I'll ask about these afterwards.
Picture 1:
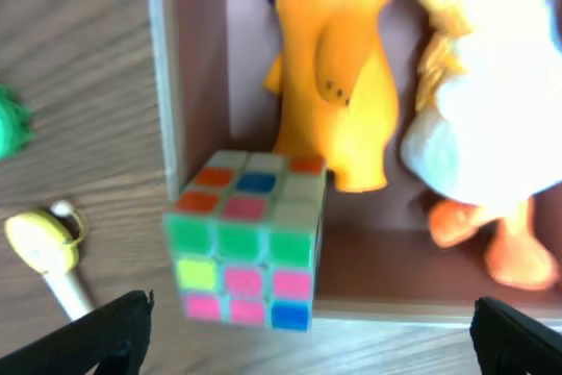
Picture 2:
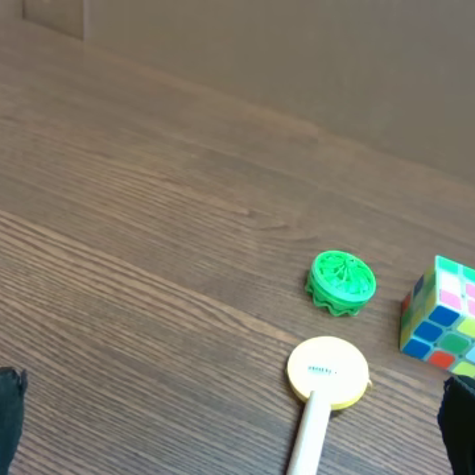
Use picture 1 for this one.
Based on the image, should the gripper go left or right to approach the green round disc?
left
